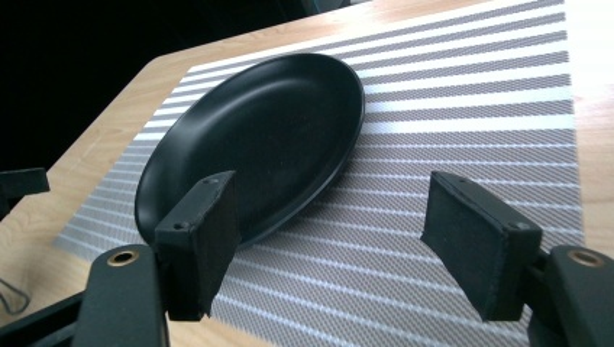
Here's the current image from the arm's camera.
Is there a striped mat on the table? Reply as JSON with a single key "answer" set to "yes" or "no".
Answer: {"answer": "yes"}
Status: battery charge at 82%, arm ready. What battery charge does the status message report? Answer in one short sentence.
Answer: The battery charge is 82%.
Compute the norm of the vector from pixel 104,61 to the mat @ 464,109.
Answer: approximately 131.1 centimeters
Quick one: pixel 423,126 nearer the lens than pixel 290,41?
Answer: yes
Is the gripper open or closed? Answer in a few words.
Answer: It is open.
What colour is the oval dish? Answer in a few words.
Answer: Black.
